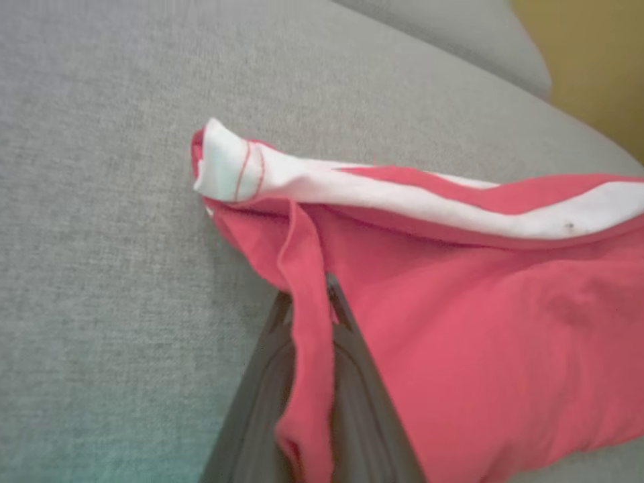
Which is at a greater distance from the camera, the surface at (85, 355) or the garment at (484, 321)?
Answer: the garment at (484, 321)
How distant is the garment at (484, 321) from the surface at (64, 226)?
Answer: 15 cm
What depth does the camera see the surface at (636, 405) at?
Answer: 16 cm
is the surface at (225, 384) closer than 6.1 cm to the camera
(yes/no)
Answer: no
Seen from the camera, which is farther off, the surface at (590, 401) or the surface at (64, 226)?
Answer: the surface at (590, 401)
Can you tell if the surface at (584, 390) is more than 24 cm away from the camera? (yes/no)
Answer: no
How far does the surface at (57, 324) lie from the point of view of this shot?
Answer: 9 cm
